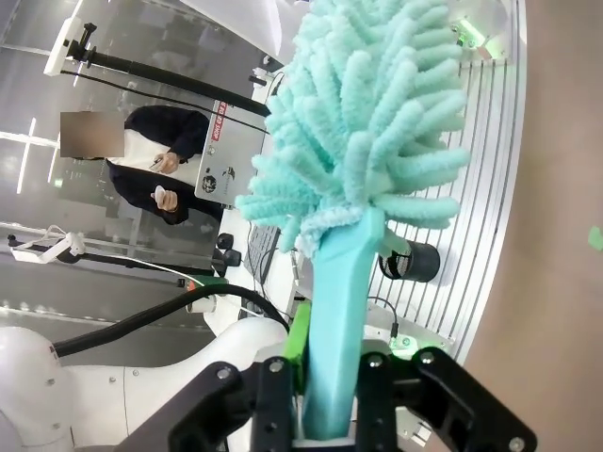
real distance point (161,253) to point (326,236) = 262.3 centimeters.
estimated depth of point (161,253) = 248.8 centimeters.
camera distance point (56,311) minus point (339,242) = 197.8 centimeters.
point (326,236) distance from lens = 11.1 centimeters.
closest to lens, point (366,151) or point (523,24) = Point (366,151).
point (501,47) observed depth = 54.4 centimeters.
